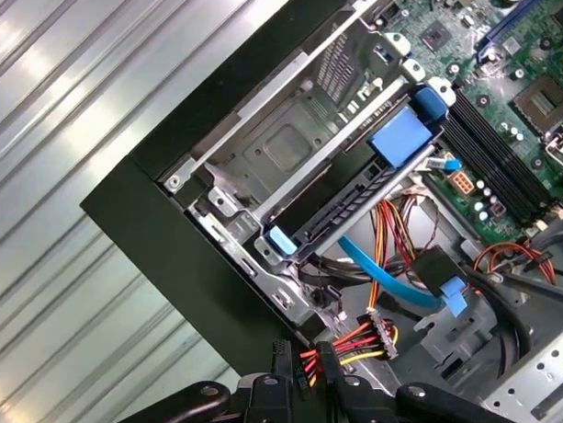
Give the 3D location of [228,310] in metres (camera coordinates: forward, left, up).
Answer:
(0.179, 0.026, -0.049)

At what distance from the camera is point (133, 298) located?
0.356 m

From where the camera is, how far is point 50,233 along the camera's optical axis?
1.163 feet

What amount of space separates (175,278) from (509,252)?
30.3cm

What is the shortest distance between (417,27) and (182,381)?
40.3 centimetres

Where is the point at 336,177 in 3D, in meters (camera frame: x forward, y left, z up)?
(0.196, -0.030, 0.018)

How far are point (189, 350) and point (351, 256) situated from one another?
0.211 meters

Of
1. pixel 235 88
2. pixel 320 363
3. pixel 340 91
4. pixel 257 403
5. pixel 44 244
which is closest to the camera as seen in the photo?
pixel 257 403

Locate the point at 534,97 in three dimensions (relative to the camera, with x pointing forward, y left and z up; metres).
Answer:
(0.329, -0.230, 0.103)

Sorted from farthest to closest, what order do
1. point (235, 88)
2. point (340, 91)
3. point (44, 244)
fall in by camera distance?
point (44, 244), point (340, 91), point (235, 88)

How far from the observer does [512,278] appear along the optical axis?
0.304m

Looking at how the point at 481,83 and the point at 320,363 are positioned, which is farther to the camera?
the point at 481,83

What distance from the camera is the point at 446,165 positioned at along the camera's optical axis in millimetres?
283

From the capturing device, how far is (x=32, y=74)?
0.346 m

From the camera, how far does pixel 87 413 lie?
0.359 m

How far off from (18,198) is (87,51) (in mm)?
158

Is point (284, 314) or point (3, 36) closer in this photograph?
point (284, 314)

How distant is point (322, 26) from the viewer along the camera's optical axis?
17.5cm

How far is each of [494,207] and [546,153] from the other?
2.74 inches

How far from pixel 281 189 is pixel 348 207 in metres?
0.039

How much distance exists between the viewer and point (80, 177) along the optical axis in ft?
1.159

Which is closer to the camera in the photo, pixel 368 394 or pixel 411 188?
pixel 368 394

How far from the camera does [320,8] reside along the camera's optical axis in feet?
0.567
